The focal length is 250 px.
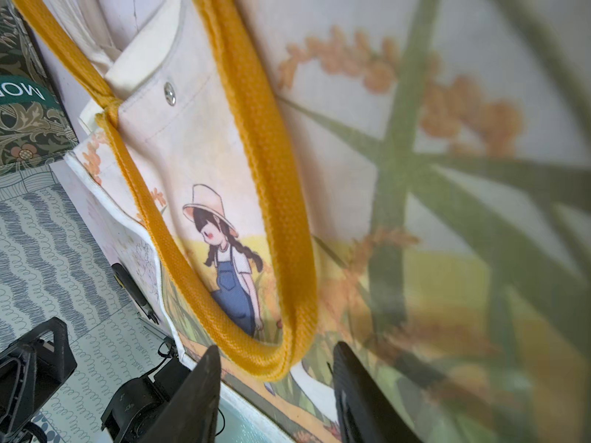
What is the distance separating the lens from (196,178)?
0.138 metres

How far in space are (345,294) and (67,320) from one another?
2.587 feet

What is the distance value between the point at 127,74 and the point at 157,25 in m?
0.052

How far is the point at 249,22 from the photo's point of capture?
0.233ft

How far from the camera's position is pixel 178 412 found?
6.2 centimetres

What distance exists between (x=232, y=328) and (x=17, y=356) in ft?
0.731

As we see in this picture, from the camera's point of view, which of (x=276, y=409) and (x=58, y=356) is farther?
(x=58, y=356)

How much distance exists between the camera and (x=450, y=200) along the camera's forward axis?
6.5cm

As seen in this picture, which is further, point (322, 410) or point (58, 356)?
point (58, 356)

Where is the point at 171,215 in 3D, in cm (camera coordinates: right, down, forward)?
(-9.3, -0.5, 17.8)

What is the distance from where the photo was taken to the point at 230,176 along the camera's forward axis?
116 mm

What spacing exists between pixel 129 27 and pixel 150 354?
0.826 meters

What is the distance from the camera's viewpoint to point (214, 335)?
0.548 ft

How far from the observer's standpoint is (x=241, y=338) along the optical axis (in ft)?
0.521

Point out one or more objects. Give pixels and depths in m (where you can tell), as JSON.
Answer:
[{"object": "tote bag", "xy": [226, 214], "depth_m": 0.135}, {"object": "yellow handle", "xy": [268, 191]}, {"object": "canvas bag", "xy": [211, 161], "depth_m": 0.120}]

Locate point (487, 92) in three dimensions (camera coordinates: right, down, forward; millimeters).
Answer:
(38, -24, 53)

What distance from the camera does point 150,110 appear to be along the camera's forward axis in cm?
14.0

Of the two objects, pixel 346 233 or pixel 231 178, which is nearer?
pixel 346 233
